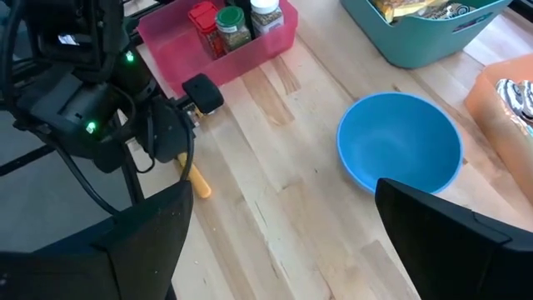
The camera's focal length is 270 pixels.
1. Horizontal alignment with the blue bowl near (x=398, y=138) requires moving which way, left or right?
Easy: right.
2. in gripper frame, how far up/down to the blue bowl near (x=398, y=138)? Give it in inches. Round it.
Shift 3 inches down.
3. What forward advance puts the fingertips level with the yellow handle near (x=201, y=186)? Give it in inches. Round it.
About 11 inches along the axis.
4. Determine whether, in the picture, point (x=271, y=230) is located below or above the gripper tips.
Point (x=271, y=230) appears below the gripper tips in the picture.
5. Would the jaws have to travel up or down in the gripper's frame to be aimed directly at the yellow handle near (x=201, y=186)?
It's down.
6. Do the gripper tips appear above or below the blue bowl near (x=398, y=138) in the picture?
The gripper tips appear below the blue bowl near (x=398, y=138) in the picture.
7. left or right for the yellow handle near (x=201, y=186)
I'm going with left.
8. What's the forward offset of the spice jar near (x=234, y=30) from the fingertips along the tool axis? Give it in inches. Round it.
14 inches or so.
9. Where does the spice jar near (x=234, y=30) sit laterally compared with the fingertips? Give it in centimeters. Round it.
My estimate is 6 centimeters to the left.
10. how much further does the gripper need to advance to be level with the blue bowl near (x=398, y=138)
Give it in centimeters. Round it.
Approx. 29 centimeters.
